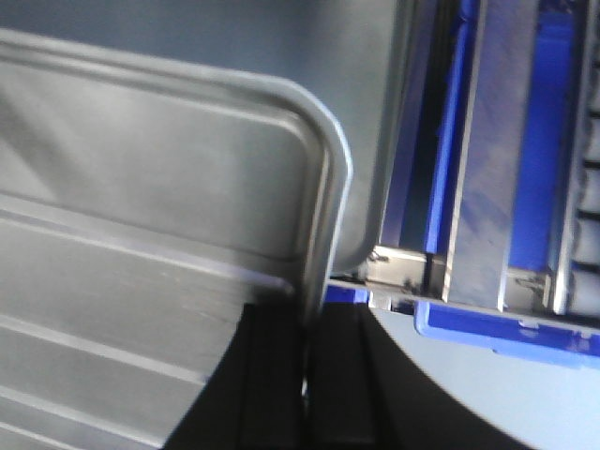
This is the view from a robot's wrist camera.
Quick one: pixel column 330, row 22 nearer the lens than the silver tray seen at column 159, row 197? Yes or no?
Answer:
No
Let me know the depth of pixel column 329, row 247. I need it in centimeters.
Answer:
It's roughly 11.4 cm from the lens.
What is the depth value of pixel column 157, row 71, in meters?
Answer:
Around 0.123 m.
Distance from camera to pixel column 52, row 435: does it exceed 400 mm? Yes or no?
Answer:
No
